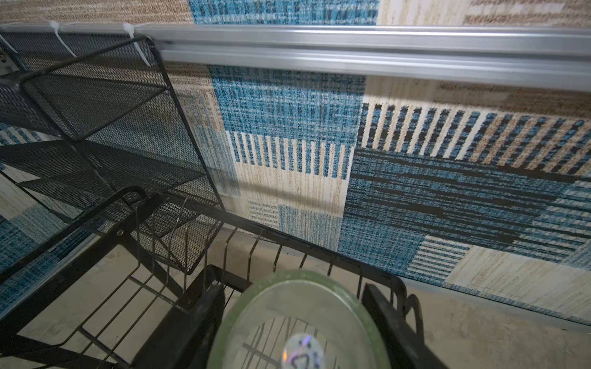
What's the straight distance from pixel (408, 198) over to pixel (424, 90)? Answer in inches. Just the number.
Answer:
6
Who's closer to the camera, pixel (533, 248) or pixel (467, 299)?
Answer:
pixel (533, 248)
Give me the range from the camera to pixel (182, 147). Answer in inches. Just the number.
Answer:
16
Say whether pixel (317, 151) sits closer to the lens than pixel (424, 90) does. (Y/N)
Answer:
N
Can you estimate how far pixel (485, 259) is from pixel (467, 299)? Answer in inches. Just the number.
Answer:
3
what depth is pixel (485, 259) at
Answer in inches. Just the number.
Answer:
14
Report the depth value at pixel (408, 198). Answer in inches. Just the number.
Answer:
13
